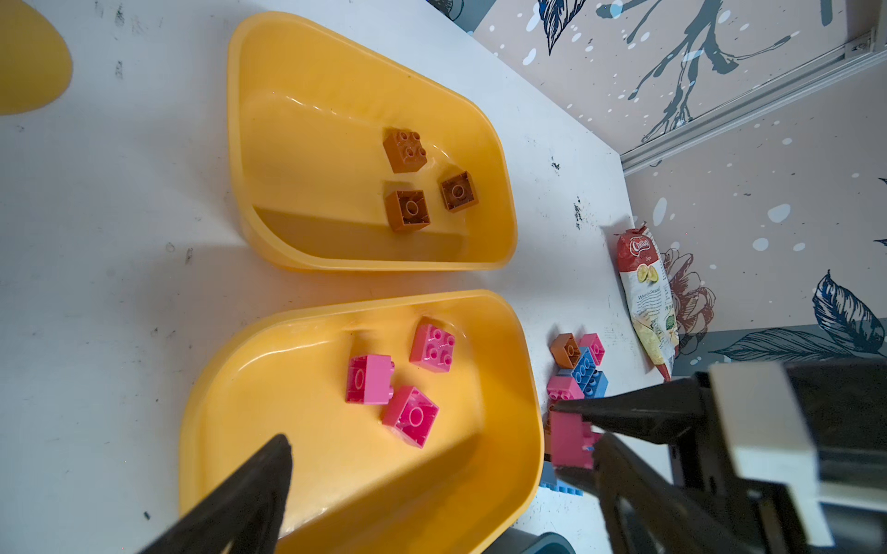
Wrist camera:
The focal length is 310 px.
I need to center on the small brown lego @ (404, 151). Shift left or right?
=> left
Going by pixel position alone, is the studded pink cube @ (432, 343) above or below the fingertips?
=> above
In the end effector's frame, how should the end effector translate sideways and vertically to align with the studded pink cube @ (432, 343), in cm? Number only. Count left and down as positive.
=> 0.7, 8.7
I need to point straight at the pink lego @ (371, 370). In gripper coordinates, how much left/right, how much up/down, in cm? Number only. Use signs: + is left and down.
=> 4.9, 6.9
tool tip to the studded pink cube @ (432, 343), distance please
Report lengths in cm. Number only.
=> 17.7
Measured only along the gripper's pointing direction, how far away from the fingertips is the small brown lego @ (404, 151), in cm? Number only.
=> 25.1
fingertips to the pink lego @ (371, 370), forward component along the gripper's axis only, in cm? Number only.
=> 10.3
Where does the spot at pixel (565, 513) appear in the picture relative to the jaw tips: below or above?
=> below
